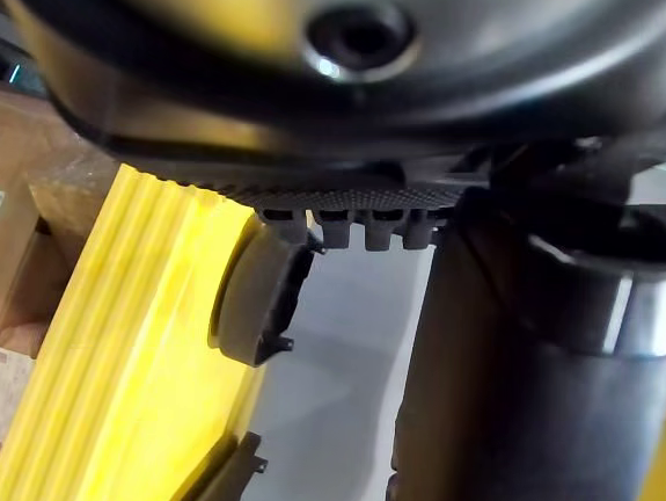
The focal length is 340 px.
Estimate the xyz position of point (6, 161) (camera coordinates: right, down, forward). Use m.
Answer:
(-0.341, -0.092, 0.388)

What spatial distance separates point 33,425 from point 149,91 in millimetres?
213

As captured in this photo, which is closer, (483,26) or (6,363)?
(483,26)

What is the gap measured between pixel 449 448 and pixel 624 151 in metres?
0.054

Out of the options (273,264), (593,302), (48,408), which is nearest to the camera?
(593,302)

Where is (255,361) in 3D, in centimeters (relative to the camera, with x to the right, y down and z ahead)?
(-6.3, 9.1, 28.2)

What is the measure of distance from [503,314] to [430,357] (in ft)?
0.069

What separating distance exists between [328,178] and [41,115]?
1.518 feet

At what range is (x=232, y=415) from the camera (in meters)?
0.420

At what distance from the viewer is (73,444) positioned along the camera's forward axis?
0.175 meters

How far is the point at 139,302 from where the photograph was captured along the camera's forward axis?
7.24 inches

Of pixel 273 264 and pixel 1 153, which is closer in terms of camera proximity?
pixel 273 264

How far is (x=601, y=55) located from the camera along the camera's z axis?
0.040 m

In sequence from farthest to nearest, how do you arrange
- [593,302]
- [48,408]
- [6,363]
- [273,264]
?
[6,363] > [273,264] > [48,408] > [593,302]

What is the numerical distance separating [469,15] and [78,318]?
215mm

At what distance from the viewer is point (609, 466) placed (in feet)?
0.141

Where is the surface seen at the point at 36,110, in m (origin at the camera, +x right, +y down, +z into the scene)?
(-0.309, -0.145, 0.390)

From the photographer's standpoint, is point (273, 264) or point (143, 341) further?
point (273, 264)

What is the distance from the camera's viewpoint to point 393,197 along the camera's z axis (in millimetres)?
73

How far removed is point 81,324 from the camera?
184mm

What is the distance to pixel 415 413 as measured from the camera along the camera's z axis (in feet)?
0.217

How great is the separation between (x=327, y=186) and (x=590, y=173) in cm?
4.4

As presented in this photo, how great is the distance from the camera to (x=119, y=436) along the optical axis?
0.598ft
